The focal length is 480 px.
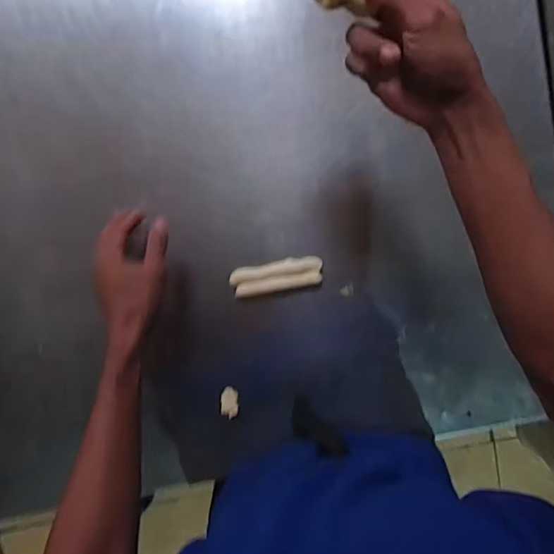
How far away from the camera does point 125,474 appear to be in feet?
1.555

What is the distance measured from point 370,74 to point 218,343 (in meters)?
0.402

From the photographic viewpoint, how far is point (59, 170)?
62.7cm

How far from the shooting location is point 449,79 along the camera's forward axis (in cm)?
36.8

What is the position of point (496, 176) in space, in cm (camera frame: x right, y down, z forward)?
(17.2, -7.9, 38.0)

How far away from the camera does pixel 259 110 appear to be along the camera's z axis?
62.1cm

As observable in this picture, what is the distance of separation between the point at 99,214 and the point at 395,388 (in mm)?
448

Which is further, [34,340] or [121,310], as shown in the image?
[34,340]

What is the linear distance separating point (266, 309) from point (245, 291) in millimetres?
44

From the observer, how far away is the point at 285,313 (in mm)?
648

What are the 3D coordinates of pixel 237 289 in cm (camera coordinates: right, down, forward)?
(-5.0, 1.6, 62.2)

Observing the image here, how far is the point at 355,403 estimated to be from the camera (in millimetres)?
623

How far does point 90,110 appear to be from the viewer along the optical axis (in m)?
0.620

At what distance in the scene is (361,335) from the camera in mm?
633

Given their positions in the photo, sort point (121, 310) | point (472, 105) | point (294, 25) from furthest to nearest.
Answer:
point (294, 25)
point (121, 310)
point (472, 105)

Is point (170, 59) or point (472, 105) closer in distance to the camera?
point (472, 105)

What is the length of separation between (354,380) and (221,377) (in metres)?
0.177

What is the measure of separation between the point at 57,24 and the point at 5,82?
0.320 feet

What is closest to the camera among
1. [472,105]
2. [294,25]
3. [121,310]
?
[472,105]

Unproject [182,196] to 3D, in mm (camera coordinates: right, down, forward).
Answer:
(-125, -106, 637)

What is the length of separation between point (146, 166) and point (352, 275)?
303 millimetres

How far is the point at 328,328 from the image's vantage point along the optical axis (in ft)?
2.096
